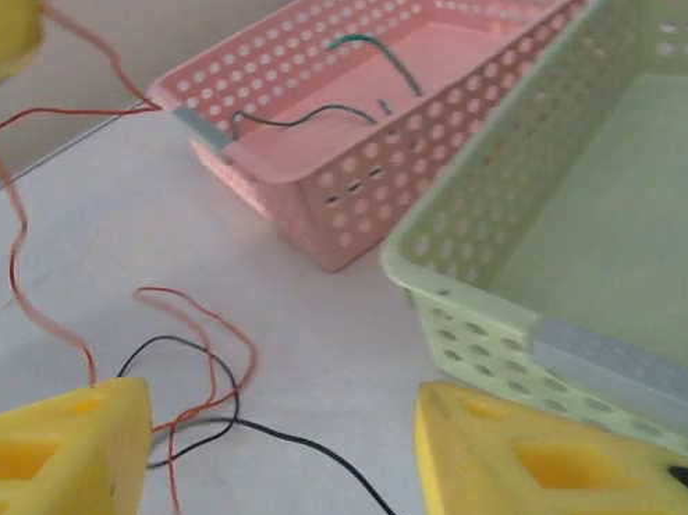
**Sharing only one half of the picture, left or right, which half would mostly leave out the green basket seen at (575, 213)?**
left

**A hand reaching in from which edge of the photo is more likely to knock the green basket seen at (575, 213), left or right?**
right

